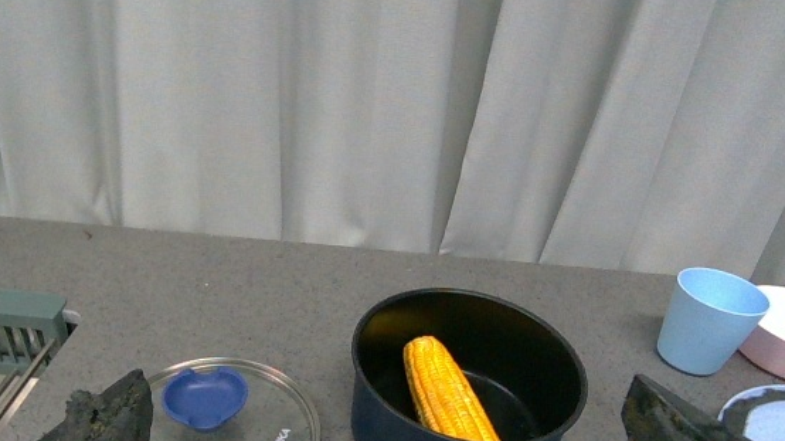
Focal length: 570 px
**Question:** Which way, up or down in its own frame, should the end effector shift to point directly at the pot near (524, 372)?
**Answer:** down

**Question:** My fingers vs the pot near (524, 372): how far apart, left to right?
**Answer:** right 0.156 metres

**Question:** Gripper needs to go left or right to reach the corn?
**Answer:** right

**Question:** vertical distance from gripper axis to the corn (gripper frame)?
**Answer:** down 0.206 metres

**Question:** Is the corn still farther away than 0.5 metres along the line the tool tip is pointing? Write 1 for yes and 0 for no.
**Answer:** 0

